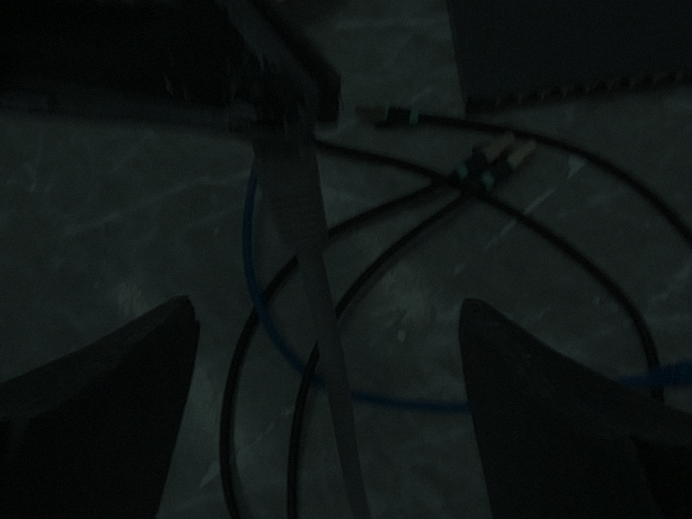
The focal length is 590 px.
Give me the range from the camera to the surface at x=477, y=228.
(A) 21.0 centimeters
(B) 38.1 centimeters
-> B
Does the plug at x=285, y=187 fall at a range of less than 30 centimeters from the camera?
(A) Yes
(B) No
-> A
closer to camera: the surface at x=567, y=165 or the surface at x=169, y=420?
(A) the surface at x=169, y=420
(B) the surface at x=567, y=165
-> A
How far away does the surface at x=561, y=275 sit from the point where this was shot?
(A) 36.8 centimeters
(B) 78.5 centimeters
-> A
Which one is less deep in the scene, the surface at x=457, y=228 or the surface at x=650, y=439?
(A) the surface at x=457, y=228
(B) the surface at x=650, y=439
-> B
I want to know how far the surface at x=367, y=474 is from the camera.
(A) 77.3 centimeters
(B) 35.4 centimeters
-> B
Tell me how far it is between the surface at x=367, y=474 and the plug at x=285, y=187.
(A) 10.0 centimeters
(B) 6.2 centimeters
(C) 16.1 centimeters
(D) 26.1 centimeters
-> D
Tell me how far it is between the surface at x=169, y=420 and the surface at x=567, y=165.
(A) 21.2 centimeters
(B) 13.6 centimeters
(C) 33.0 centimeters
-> C
